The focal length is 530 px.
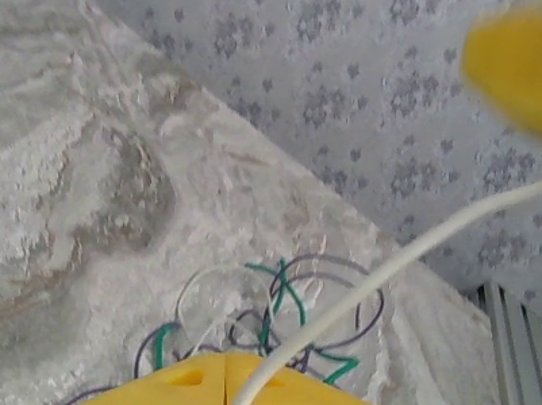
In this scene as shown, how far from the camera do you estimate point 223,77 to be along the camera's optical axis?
0.552 metres

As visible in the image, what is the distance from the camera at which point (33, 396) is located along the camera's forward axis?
0.694 feet

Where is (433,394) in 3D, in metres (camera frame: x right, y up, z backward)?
(0.111, -0.133, -0.383)

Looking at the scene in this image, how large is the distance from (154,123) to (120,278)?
155 mm

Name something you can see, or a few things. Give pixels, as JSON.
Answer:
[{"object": "thin white strand", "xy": [385, 272]}]

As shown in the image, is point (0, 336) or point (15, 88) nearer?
point (0, 336)

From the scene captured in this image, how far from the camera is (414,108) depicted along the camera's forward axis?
1.708 ft

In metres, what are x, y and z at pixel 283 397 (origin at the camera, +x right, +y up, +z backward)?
(0.002, -0.027, -0.075)

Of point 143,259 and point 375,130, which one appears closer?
point 143,259

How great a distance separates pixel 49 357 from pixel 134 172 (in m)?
0.147

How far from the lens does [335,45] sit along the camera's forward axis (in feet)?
1.674

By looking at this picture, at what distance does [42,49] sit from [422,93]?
340mm

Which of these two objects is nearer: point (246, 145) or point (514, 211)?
point (246, 145)

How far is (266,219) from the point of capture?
0.402 m

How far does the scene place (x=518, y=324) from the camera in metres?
0.545

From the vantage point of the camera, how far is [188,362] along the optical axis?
86 millimetres

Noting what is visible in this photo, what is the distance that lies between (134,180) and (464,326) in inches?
12.27

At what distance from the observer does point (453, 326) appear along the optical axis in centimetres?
46.6
